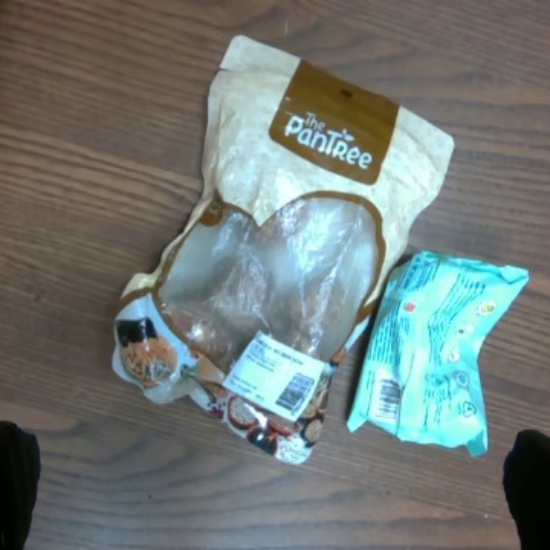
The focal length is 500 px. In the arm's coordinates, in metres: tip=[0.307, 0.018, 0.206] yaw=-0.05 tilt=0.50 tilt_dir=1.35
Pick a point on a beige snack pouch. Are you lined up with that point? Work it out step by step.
Beige snack pouch: at (240, 323)
Going straight down, the gripper lands at: (234, 348)
Gap right in the picture: about 0.002 m
Gap up in the picture: about 0.014 m
Picture right, in the arm's axes = (cos(yaw), sin(yaw)) = (cos(-0.05), sin(-0.05)) = (0.999, -0.050)
Picture up, in the arm's axes = (-sin(yaw), cos(yaw)) = (0.050, 0.999)
Move = gap right * picture right + gap up * picture up = 0.002 * (0.999, -0.050) + 0.014 * (0.050, 0.999) = (0.003, 0.014) m
Goal = tip + move = (0.307, 0.018) + (0.003, 0.014) = (0.310, 0.032) m
Distance to move = sqrt(0.003^2 + 0.014^2) = 0.014 m
Lined up (within 0.02 m)? 0.014 < 0.02, so yes
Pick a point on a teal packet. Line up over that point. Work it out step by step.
Teal packet: at (451, 295)
Going straight down, the gripper lands at: (234, 348)
Gap right in the picture: about 0.124 m
Gap up in the picture: about 0.030 m
Picture right, in the arm's axes = (cos(yaw), sin(yaw)) = (cos(-0.05), sin(-0.05)) = (0.999, -0.050)
Picture up, in the arm's axes = (-sin(yaw), cos(yaw)) = (0.050, 0.999)
Move = gap right * picture right + gap up * picture up = 0.124 * (0.999, -0.050) + 0.030 * (0.050, 0.999) = (0.125, 0.024) m
Goal = tip + move = (0.307, 0.018) + (0.125, 0.024) = (0.432, 0.042) m
Distance to move = sqrt(0.125^2 + 0.024^2) = 0.127 m
Lined up before moving (within 0.02 m)? 0.127 >= 0.02, so no
